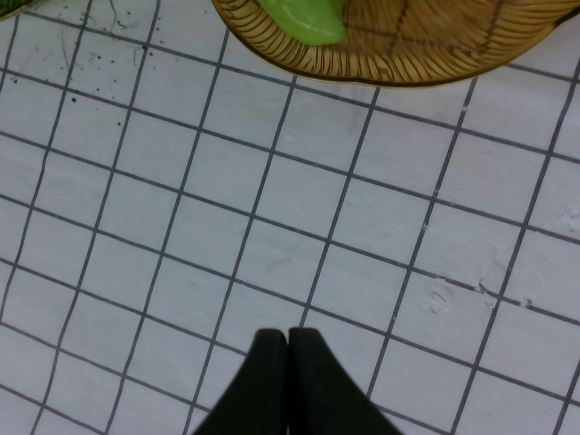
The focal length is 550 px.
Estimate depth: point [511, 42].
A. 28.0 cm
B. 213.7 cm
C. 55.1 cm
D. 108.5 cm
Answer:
A. 28.0 cm
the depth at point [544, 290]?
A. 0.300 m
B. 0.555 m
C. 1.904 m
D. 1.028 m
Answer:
A. 0.300 m
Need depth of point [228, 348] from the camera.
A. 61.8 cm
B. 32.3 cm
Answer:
B. 32.3 cm
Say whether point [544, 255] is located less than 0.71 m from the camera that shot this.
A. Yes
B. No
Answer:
A. Yes
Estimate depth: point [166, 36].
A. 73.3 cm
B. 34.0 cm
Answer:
B. 34.0 cm
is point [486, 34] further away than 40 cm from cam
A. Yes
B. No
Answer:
B. No
